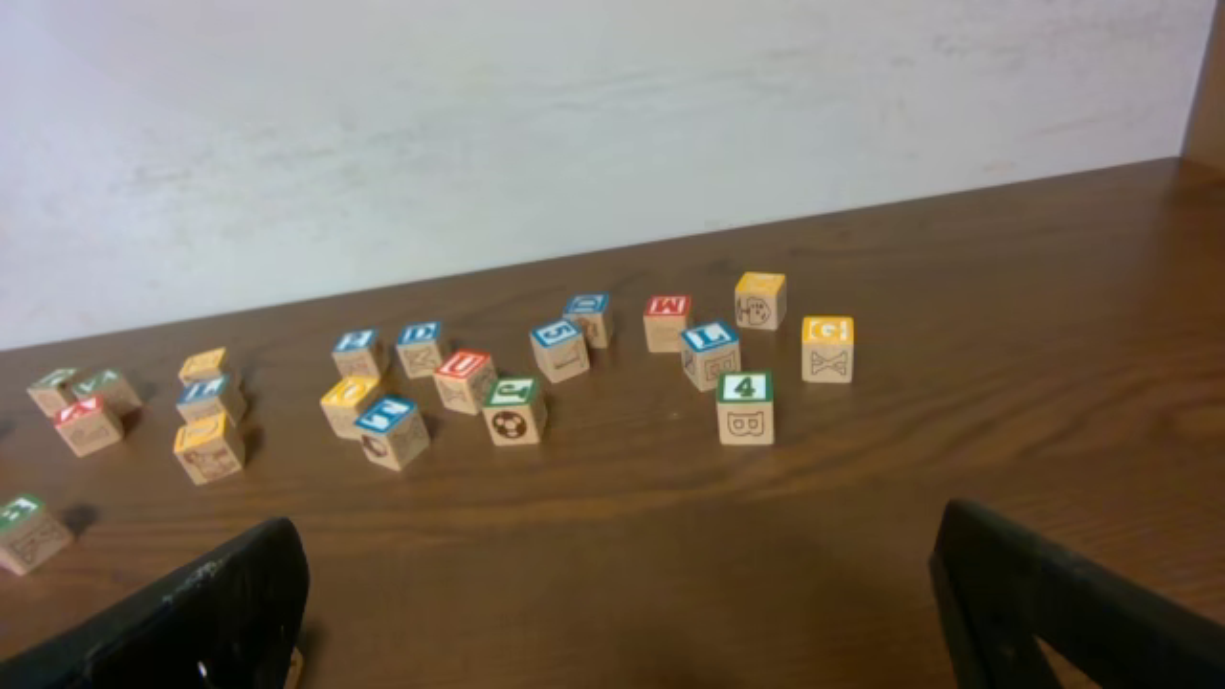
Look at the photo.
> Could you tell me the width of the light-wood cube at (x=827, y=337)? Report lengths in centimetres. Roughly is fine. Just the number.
3
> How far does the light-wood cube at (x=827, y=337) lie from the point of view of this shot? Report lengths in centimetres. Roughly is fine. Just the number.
38
